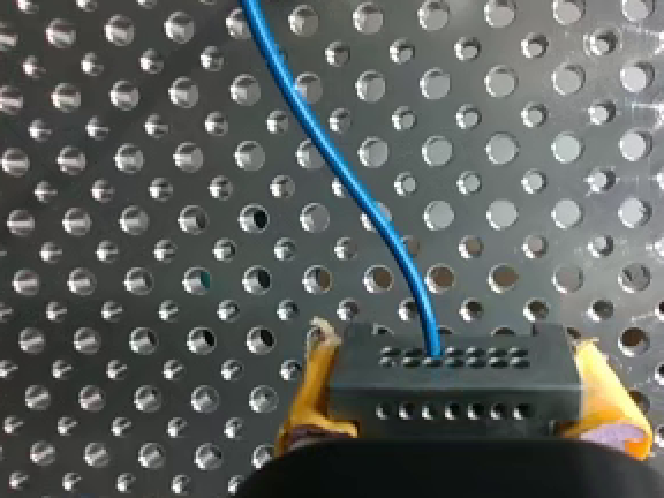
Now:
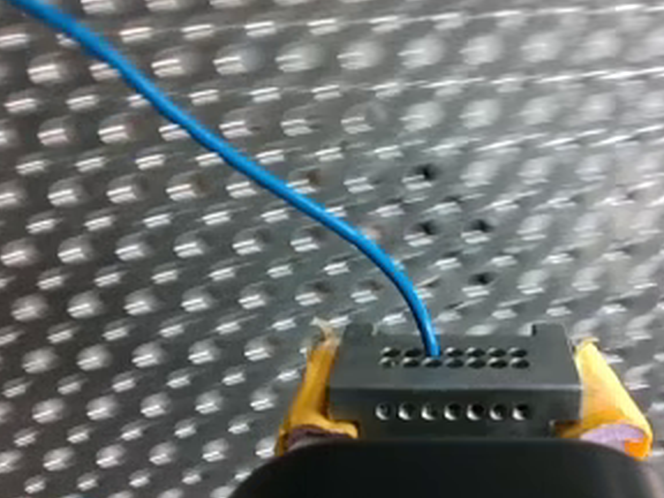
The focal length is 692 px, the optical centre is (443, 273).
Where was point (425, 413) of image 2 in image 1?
moved
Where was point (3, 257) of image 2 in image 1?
hidden
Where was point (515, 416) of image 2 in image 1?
moved
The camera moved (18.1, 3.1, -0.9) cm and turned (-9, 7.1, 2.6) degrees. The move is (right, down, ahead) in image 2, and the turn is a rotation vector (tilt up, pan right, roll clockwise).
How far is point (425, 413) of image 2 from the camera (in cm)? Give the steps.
Same point in image 1: it moved, so can't triangulate
Depth by eye ≈ 11.4 cm
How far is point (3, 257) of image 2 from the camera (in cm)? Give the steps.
Same point in image 1: hidden, so can't triangulate
Depth by eye ≈ 24.4 cm
